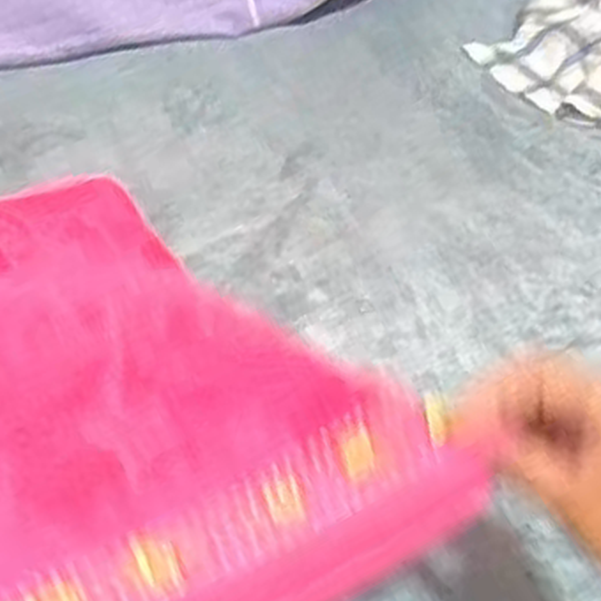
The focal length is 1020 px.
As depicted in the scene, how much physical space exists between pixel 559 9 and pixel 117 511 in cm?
77.8

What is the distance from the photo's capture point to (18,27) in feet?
3.07

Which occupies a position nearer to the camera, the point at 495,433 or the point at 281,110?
the point at 495,433

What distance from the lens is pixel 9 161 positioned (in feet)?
2.78

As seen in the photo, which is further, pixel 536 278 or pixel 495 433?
pixel 536 278

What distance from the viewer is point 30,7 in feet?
3.07

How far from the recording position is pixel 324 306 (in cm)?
71.5

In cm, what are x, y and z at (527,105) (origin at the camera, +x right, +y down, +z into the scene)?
(20.6, -17.6, 93.5)

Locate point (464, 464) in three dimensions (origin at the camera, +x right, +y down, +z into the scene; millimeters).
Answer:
(66, 66, 405)

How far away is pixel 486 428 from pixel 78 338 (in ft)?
0.81

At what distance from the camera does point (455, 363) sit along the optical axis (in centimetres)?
66.7

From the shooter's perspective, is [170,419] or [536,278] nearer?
[170,419]

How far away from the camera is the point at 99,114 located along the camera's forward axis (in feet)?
2.95

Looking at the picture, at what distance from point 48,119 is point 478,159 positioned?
35.5cm

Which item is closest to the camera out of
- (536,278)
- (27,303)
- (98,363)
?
(98,363)

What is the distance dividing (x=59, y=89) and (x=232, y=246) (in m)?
0.26

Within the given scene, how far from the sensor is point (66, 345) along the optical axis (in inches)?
21.86

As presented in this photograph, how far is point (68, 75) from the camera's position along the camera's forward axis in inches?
36.95

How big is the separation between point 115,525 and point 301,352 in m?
0.12

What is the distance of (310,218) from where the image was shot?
78.9 cm

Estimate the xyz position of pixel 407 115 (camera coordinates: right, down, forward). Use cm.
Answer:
(9.4, -15.9, 90.8)

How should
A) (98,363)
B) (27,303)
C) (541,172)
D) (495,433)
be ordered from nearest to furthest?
(495,433) < (98,363) < (27,303) < (541,172)

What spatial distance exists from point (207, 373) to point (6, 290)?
17.5 centimetres
